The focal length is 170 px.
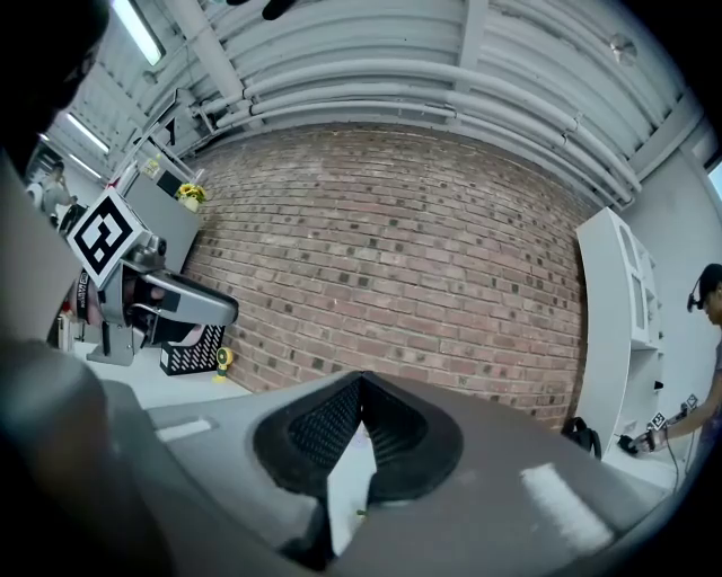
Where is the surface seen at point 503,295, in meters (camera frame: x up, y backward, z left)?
(-0.038, -0.602, -0.603)

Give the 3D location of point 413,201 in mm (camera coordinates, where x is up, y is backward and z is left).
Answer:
(411, -748, -248)

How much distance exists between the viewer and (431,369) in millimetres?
569

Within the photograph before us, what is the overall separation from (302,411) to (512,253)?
3.150 feet

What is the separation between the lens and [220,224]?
0.86 m

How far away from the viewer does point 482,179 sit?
0.76 metres

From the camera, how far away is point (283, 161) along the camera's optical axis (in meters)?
0.93

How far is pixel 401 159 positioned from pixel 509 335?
104.3 centimetres

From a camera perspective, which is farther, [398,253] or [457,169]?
[457,169]

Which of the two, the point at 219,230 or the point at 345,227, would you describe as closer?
the point at 345,227

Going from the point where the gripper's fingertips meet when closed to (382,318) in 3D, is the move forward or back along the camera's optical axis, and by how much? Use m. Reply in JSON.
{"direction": "forward", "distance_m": 0.525}

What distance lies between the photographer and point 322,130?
3.280 ft

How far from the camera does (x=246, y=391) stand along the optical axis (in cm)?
58.8

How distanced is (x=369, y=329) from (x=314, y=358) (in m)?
0.24

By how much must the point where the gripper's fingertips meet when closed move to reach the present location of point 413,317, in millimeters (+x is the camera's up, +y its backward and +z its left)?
(-62, -515, -202)

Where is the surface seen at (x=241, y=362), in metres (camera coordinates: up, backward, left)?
(-0.340, -0.639, 0.537)

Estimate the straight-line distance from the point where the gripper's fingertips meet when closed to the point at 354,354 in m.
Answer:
0.54

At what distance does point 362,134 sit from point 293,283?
3.568 ft

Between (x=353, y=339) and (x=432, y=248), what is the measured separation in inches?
19.37

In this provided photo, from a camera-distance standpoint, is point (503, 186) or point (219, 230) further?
point (219, 230)

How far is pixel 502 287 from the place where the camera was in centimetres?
61.0

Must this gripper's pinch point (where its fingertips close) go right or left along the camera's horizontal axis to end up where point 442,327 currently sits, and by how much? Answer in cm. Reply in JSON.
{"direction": "right", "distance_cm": 31.4}

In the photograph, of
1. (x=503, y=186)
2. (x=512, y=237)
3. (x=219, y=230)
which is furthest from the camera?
(x=219, y=230)

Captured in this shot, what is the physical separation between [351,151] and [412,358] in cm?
116.4

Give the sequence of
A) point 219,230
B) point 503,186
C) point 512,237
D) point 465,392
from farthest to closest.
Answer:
1. point 219,230
2. point 503,186
3. point 512,237
4. point 465,392

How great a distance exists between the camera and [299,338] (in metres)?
0.64

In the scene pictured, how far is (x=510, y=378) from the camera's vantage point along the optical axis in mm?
518
